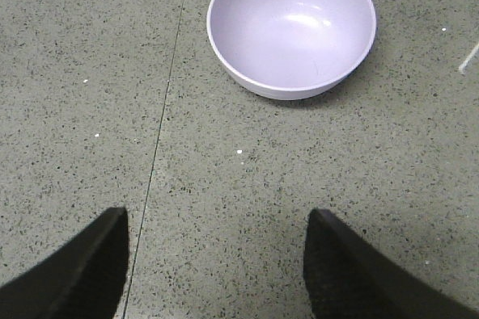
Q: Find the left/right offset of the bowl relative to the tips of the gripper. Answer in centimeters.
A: Right 7 centimeters
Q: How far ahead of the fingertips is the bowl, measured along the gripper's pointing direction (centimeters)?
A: 29 centimeters
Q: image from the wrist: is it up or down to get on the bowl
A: Up
